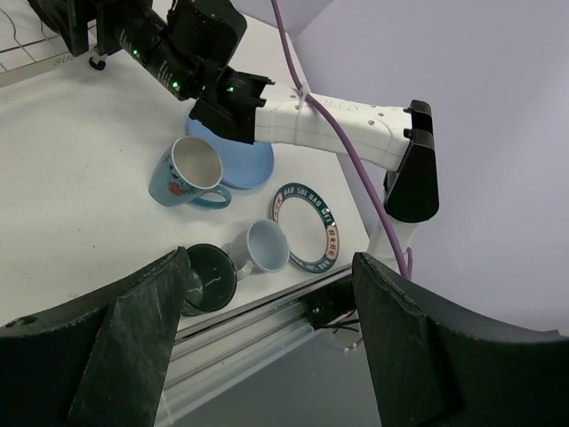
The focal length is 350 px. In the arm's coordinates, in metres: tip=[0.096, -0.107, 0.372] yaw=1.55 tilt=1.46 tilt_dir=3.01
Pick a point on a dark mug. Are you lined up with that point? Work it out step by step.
Dark mug: at (212, 288)
Spot straight below the gripper: (49, 351)
Offset right in the image ≈ 0.164 m
Offset up in the image ≈ 0.099 m
Image right, in the arm's axes = (cos(yaw), sin(yaw)) = (cos(1.55), sin(1.55)) = (0.021, 1.000)
Image up, in the arm's axes = (-sin(yaw), cos(yaw)) = (-1.000, 0.021)
Move = offset right * image right + offset up * image up = 0.164 * (0.021, 1.000) + 0.099 * (-1.000, 0.021) = (-0.096, 0.166) m
Target = tip + move = (0.096, -0.107) + (-0.096, 0.166) = (0.000, 0.059) m
Distance to move = sqrt((-0.096)^2 + 0.166^2) = 0.192 m
Lined up (within 0.02 m)? 0.192 >= 0.02, so no
